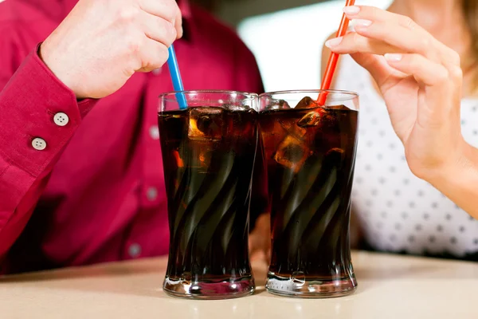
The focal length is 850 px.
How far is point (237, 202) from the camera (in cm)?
63.5
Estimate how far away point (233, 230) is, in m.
0.634
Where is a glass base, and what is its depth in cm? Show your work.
Location: (209, 288)
Opposite edges: (162, 289), (255, 287)
Size in pixels = √((255 - 162)² + (289 - 287)²) = 93 px
Real size ≈ 6.8 cm
Distance = focal length × real size / size in pixels = 850 × 6.8 / 93 = 62.2 cm
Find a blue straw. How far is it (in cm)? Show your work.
Location: (176, 77)
Opposite edges: (170, 46), (183, 108)
Size in pixels = √((183 - 170)² + (108 - 46)²) = 63 px
Real size ≈ 4.9 cm
Distance = focal length × real size / size in pixels = 850 × 4.9 / 63 = 66.1 cm
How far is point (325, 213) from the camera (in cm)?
63.3
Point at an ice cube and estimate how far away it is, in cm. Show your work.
Location: (291, 153)
Opposite edges: (286, 136), (298, 171)
Size in pixels = √((298 - 286)² + (171 - 136)²) = 37 px
Real size ≈ 2.7 cm
Distance = focal length × real size / size in pixels = 850 × 2.7 / 37 = 62.0 cm
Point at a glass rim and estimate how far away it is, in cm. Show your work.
Location: (210, 92)
Opposite edges: (159, 94), (258, 94)
Size in pixels = 258 - 159 = 99 px
Real size ≈ 7.4 cm
Distance = focal length × real size / size in pixels = 850 × 7.4 / 99 = 63.5 cm
